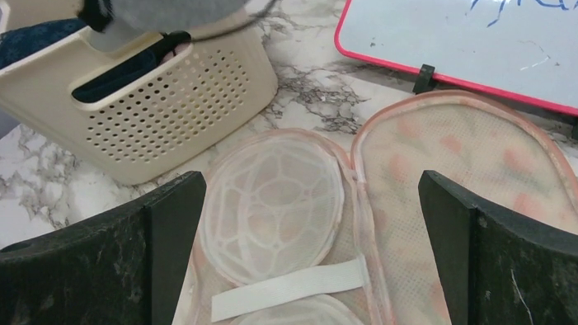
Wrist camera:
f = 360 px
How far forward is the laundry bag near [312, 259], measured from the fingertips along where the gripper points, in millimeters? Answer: 38 mm
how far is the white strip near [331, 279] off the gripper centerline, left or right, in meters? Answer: 0.012 m to the right
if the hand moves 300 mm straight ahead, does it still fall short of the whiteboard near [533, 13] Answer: No
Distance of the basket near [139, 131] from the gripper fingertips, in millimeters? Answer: 287 mm
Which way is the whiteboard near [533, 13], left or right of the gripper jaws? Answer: Right
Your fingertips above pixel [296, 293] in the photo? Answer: Yes
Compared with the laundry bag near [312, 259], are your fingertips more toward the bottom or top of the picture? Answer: Top
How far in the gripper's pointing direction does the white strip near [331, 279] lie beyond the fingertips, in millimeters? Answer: 19 mm
